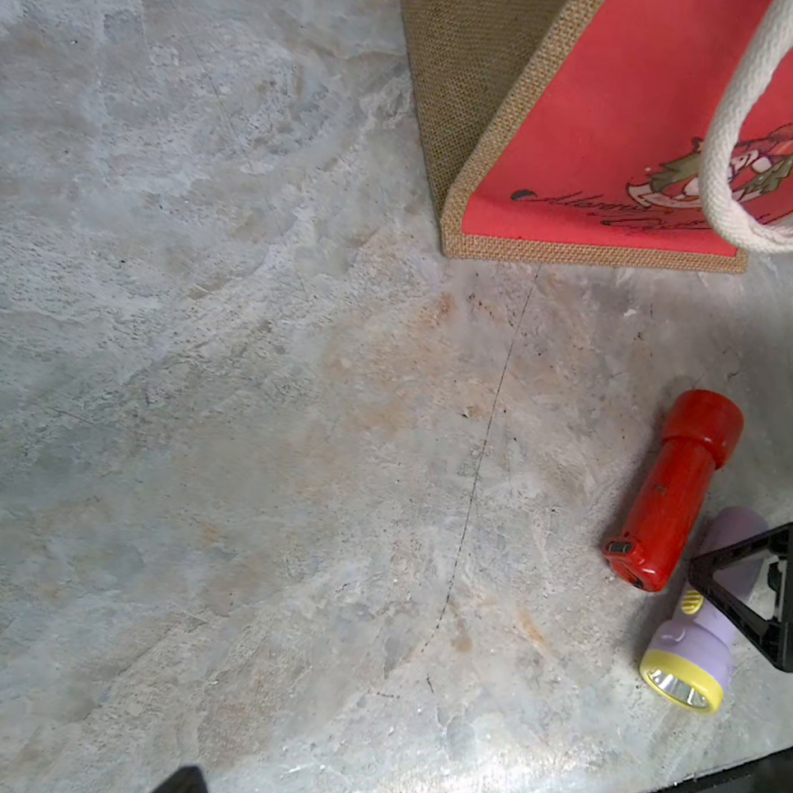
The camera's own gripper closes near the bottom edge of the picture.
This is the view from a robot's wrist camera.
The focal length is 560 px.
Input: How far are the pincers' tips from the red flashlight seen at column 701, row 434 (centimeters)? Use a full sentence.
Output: From the end effector fingertips to the red flashlight it is 28.3 centimeters.
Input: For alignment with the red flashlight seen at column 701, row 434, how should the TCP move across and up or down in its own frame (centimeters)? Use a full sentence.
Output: In the gripper frame, pointing the fingers straight at the red flashlight seen at column 701, row 434 calls for a shift of 13.4 centimeters to the right and 4.7 centimeters down.
